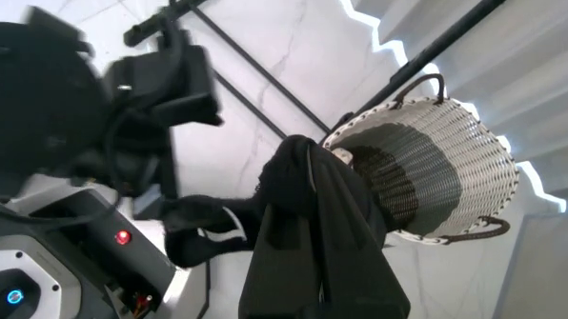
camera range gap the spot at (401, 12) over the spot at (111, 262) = 576 millimeters
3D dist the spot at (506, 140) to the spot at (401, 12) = 686 millimeters
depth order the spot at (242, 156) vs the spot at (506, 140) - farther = the spot at (506, 140)
